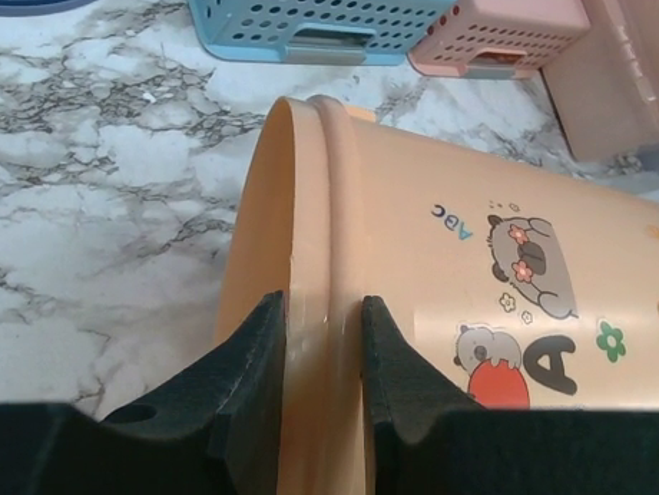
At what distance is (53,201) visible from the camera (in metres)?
0.33

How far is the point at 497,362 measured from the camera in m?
0.16

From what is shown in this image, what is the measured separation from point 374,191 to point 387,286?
0.102ft

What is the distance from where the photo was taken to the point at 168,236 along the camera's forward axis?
1.176ft

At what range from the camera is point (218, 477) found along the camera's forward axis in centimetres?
7.1

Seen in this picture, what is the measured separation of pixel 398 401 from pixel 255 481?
34mm

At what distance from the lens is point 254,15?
388mm

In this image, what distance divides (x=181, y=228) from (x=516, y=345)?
0.25m

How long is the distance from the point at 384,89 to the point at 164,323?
0.937 ft

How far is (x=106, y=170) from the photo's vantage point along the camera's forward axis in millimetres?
347

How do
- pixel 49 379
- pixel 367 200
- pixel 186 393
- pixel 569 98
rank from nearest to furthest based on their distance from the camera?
1. pixel 186 393
2. pixel 367 200
3. pixel 49 379
4. pixel 569 98

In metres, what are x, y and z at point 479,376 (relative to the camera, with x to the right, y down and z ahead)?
(0.043, 0.037, 0.160)

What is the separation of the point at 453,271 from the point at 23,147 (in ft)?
0.89

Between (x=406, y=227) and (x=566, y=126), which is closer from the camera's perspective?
(x=406, y=227)

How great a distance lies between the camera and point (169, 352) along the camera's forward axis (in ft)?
1.12

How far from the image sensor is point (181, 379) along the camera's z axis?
0.300 ft

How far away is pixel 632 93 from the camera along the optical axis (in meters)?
0.55

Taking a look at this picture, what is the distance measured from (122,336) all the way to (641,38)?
1.789 feet

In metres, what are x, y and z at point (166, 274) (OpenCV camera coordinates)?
(-0.101, 0.017, 0.352)

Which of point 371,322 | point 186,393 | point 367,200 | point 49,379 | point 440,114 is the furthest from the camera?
point 440,114

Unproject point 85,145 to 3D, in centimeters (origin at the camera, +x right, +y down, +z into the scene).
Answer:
(-14.8, -6.2, 34.4)

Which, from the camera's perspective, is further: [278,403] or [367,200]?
[367,200]

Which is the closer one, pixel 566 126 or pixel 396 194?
pixel 396 194
